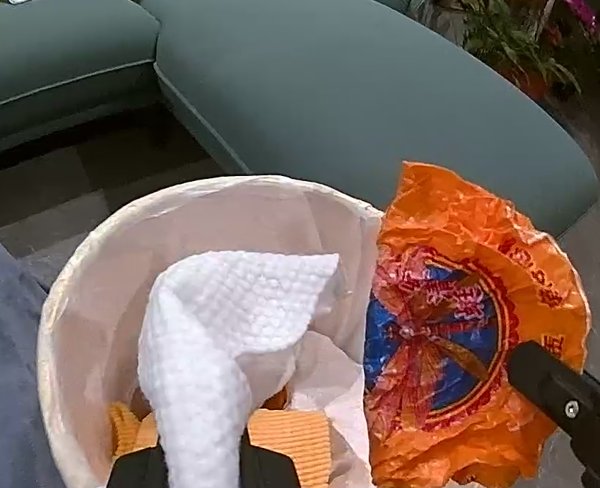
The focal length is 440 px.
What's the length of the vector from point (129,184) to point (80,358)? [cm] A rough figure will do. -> 86
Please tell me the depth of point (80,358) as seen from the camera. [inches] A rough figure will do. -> 8
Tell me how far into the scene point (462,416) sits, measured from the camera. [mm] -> 153
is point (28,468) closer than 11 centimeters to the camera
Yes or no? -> no
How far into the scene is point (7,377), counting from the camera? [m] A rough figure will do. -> 0.24
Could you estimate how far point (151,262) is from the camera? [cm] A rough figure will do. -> 27
